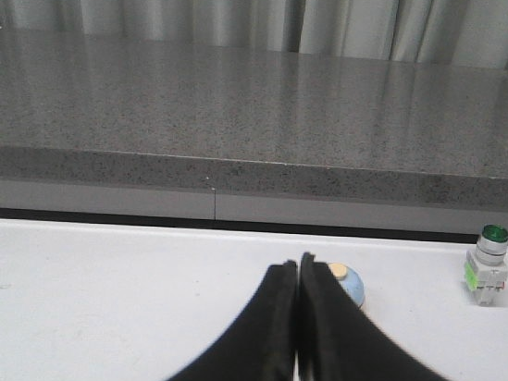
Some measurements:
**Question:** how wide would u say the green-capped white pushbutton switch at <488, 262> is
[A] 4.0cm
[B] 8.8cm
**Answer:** A

